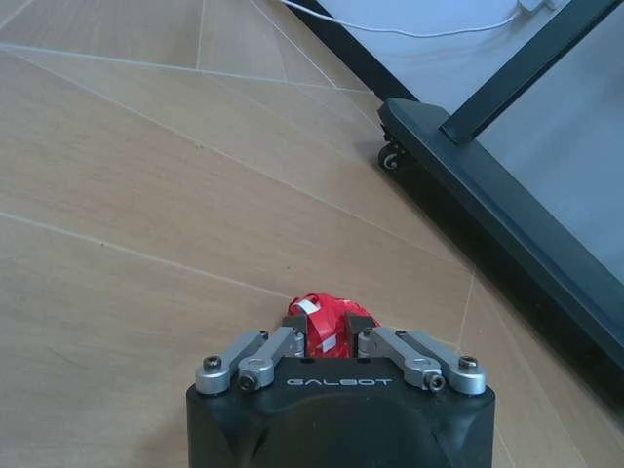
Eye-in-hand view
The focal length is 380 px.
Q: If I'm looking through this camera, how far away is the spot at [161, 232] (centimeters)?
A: The depth is 23.9 centimeters.
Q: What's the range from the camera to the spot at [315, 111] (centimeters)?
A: I'd say 57.7 centimeters.
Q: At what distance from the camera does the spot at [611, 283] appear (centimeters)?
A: Around 68.6 centimeters.
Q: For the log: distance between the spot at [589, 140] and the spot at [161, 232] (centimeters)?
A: Close to 89.9 centimeters.
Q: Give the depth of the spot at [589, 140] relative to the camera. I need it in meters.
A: 0.789 meters or so.
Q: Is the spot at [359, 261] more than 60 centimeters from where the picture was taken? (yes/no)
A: No.
